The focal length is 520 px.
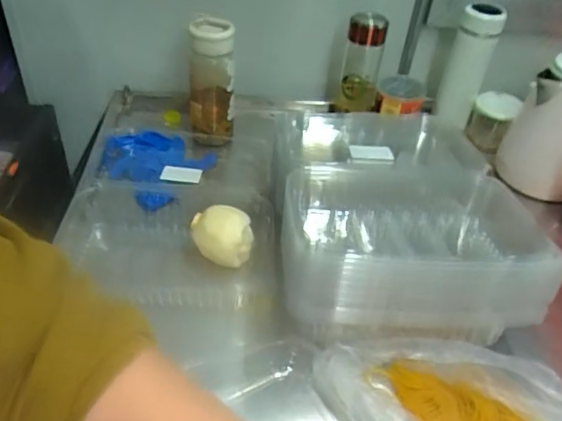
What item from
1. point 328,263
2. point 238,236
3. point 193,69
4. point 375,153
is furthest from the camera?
point 193,69

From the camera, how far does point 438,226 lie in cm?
68.8

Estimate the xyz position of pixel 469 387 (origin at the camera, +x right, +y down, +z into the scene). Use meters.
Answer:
(0.197, 0.187, 0.561)

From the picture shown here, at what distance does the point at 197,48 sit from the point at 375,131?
0.302m

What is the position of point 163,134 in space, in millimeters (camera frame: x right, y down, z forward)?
(-202, -131, 896)

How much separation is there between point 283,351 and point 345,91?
0.528 meters

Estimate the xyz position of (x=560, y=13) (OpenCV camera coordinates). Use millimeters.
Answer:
(465, -330, 899)

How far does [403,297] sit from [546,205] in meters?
0.432

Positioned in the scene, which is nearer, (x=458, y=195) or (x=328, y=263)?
(x=328, y=263)

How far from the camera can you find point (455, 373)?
571 millimetres

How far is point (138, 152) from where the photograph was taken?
2.818 feet

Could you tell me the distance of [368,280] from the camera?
523 millimetres

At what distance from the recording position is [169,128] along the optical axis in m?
0.914

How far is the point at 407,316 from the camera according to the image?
55.1 centimetres

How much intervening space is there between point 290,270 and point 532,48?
708 millimetres

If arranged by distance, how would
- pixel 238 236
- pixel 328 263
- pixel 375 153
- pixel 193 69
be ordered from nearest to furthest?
pixel 328 263 → pixel 238 236 → pixel 375 153 → pixel 193 69

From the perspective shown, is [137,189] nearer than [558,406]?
No

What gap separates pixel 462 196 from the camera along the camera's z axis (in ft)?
2.289

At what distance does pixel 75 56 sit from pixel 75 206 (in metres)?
0.443

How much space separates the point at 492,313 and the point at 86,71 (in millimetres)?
871

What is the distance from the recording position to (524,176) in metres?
0.843

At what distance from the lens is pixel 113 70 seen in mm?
1036
